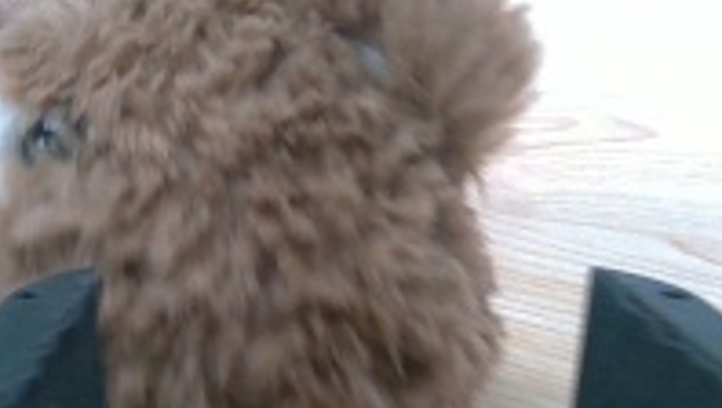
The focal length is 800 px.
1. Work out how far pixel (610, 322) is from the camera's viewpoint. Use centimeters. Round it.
10
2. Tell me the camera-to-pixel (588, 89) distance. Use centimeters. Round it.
30
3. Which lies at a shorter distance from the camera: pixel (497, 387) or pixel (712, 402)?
pixel (712, 402)
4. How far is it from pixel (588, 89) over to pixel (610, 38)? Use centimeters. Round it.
4
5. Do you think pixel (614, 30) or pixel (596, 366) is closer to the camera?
pixel (596, 366)
